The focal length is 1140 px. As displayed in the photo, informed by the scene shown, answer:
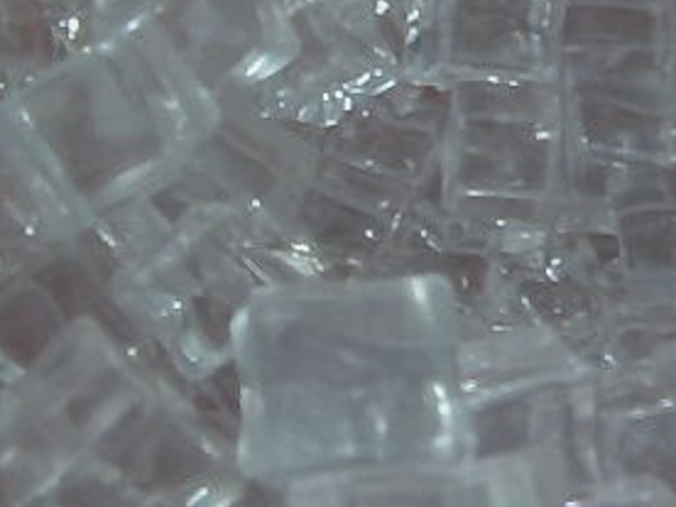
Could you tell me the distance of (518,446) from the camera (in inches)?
5.38

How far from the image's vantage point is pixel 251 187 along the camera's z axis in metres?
0.178

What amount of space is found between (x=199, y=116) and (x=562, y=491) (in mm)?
80

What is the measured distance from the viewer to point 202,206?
0.171 metres

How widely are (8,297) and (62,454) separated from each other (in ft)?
0.095

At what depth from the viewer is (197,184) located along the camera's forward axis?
17.7 cm

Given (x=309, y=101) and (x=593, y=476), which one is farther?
(x=309, y=101)

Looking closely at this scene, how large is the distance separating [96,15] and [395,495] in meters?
0.092

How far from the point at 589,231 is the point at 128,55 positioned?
0.080m

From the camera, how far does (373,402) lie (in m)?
0.135

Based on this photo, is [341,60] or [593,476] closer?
[593,476]

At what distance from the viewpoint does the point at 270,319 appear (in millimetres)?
139

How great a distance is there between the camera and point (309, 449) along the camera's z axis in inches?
5.26

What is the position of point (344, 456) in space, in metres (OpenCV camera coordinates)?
(0.001, 0.023, 0.132)

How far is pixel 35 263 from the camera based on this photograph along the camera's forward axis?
0.157 metres

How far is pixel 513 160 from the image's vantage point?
0.192 meters

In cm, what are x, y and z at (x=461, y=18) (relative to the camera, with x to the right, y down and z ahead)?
(2.2, -4.1, 19.6)

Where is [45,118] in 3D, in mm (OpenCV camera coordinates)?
(-41, -19, 161)

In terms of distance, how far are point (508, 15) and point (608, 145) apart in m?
0.029
